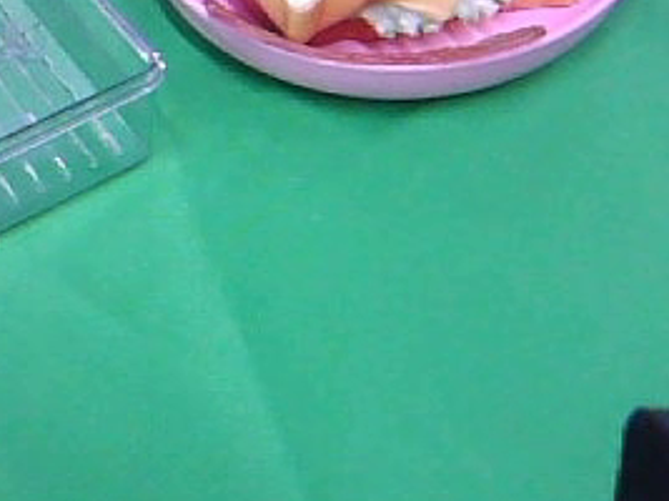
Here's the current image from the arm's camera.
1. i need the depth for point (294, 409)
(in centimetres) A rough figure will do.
40 centimetres from the camera.
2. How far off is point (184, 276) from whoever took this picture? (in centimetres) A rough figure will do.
Maybe 43 centimetres.
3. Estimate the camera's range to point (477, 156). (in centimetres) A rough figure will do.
Estimated at 47 centimetres.
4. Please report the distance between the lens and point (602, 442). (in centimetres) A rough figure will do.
40 centimetres.
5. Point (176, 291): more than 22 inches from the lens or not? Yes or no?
no
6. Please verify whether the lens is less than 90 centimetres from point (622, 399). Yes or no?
yes
